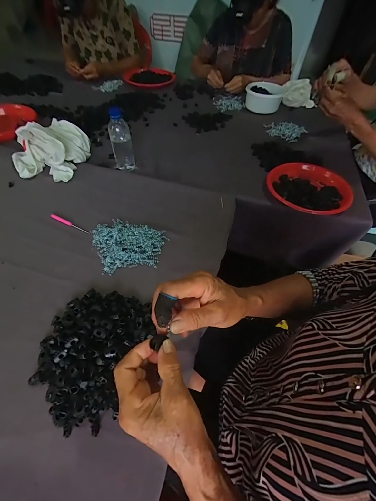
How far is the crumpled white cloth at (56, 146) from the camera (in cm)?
69.5
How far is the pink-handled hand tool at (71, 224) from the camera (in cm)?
56.1
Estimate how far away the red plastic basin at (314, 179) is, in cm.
66.4
